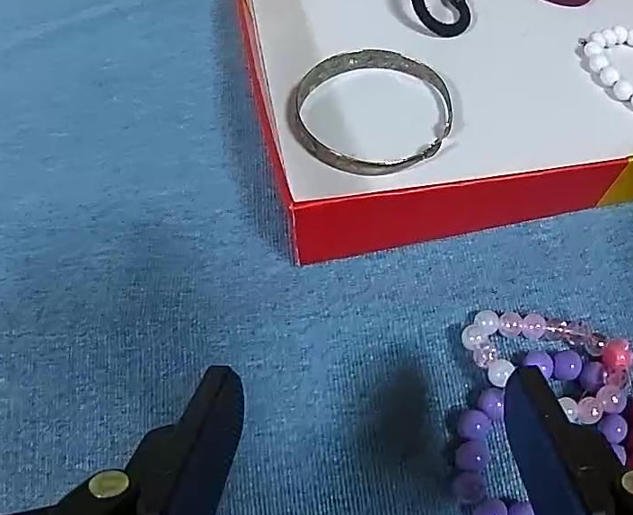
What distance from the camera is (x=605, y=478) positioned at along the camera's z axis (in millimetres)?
73

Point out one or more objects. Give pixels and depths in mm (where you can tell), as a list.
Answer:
- purple bead bracelet (481, 445)
- blue table (10, 157): 218 mm
- red box (549, 194): 173 mm
- silver bangle (372, 119)

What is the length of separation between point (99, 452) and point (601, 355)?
157 mm

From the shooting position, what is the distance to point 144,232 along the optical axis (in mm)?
193

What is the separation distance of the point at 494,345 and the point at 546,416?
2.87 inches

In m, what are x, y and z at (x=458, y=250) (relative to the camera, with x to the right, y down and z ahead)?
(0.048, -0.002, 0.181)

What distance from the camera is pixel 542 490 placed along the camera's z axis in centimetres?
8.5

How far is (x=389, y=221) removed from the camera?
16.9cm

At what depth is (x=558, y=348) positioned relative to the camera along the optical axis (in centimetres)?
16.1

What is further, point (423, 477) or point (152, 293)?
point (152, 293)

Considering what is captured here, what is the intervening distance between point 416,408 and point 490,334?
0.032m

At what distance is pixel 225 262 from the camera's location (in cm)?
18.5

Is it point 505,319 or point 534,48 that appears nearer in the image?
point 505,319

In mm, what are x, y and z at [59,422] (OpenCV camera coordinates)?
(-83, 53, 157)

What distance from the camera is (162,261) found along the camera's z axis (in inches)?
7.34

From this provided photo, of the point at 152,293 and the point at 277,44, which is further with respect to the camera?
the point at 277,44

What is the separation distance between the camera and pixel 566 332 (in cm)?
15.9

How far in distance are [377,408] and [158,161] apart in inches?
5.01
